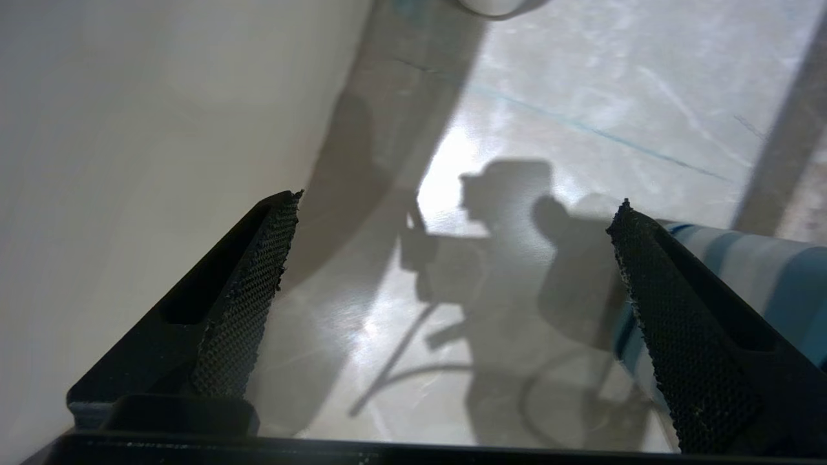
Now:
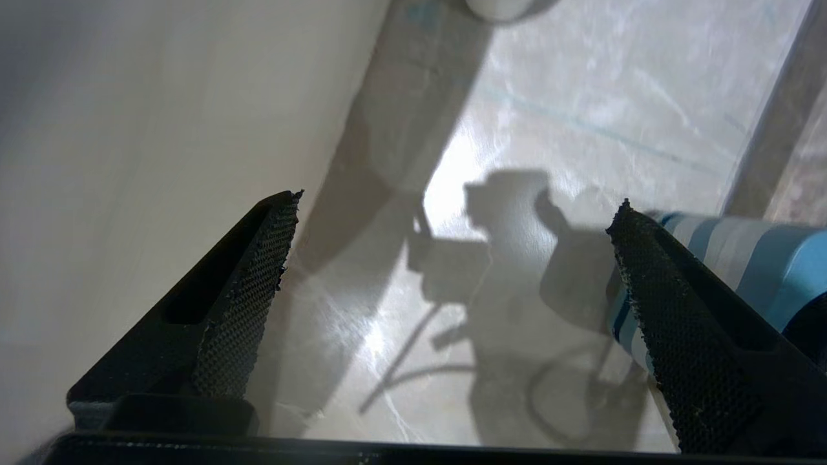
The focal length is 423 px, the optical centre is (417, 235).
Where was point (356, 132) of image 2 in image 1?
[342, 134]
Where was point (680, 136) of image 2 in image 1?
[688, 139]
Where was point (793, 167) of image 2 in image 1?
[811, 174]
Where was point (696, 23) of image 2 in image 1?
[705, 18]
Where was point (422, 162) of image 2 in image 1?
[411, 166]
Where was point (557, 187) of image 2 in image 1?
[556, 192]
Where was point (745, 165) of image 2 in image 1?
[757, 170]
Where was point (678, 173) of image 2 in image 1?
[686, 179]
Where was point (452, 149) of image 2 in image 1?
[444, 152]
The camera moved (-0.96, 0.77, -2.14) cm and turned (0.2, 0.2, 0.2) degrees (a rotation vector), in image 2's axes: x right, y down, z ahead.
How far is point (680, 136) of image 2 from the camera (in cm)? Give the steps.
Match in image 1: (688, 139)
Lens distortion: small
Corrected for the turn = (688, 139) rotated by (-0.2, -0.2, -0.2) degrees = (685, 140)
Parallax in x = 685 − 680 = 5 px, too small to triangulate
Depth by eye ≈ 33.4 cm
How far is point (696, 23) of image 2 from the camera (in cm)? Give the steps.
Match in image 1: (705, 18)
Lens distortion: small
Corrected for the turn = (705, 18) rotated by (-0.2, -0.2, -0.2) degrees = (702, 19)
Parallax in x = 702 − 696 = 6 px, too small to triangulate
Depth by eye ≈ 33.0 cm
